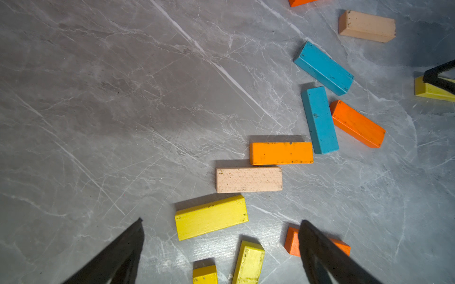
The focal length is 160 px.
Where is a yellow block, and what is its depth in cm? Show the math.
Position in the image: (198, 220)
Edges: (176, 226), (246, 208)
Apparent span = sqrt((246 - 176)^2 + (226 - 208)^2) = 72 px
Actual span ≈ 8.7 cm
Distance from the camera = focal length * actual span / apparent span = 160 * 8.7 / 72 = 19.3 cm
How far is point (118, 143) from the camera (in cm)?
20.1
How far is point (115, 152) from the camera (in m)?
0.199
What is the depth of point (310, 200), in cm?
23.1
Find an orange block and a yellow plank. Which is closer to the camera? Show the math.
Orange block: at (349, 120), depth ≈ 23.4 cm
Yellow plank: at (206, 271), depth ≈ 19.7 cm
Comparison: 19.7 < 23.4
Closer: yellow plank
